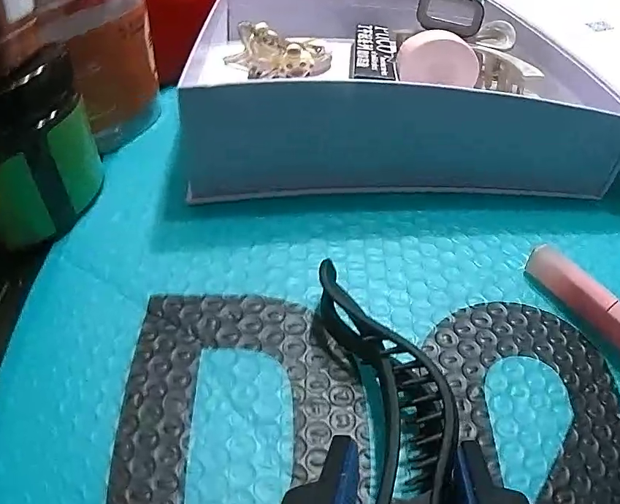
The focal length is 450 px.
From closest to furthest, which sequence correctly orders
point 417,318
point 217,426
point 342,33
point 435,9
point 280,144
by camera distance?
point 217,426 → point 417,318 → point 280,144 → point 435,9 → point 342,33

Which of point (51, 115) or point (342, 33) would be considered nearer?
point (51, 115)

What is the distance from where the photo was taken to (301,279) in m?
0.169

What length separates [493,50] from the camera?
0.264 meters

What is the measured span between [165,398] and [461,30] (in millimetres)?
283

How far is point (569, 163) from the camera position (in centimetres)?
20.0

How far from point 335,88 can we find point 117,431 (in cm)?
14.3

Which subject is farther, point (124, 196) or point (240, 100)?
point (124, 196)

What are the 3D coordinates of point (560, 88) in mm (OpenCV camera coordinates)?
(154, -115, 246)

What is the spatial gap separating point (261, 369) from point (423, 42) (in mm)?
205

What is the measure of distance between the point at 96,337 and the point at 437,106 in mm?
160

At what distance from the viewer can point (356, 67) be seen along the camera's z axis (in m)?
0.265

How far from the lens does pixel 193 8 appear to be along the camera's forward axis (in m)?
0.274

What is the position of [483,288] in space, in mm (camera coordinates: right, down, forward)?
(68, 13, 167)

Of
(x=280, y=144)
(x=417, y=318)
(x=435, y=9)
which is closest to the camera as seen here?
(x=417, y=318)

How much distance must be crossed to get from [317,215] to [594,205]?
0.154 meters

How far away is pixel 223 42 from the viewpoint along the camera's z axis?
313 millimetres

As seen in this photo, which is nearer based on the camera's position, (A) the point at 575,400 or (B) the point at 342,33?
(A) the point at 575,400

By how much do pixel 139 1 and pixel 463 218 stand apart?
213 mm

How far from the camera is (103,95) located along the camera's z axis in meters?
0.218

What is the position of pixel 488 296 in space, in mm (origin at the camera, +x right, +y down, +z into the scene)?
(69, 16, 164)

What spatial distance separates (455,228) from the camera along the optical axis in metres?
0.192

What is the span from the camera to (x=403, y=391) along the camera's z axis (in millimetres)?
132
